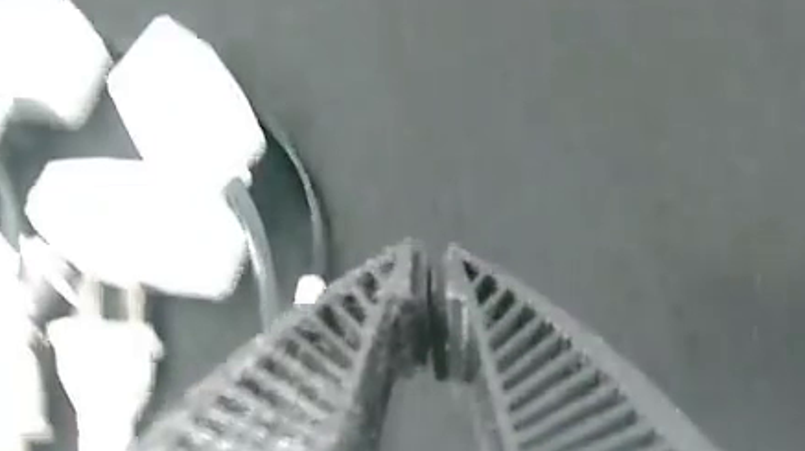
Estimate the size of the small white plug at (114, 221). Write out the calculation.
True size ≈ 5.7 cm
Endpoints: (25, 208), (244, 240)
Size in pixels = √((244 − 25)² + (240 − 208)²) = 221 px
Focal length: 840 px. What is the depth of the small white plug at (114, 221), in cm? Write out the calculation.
Distance = focal length × true size / size in pixels = 840 × 5.7 / 221 = 21.7 cm
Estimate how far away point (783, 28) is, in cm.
25.0
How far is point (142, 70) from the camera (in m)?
0.246
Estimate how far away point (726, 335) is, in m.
0.209
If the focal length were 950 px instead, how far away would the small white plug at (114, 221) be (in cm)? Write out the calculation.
Distance = focal length × true size / size in pixels = 950 × 5.7 / 221 = 24.5 cm
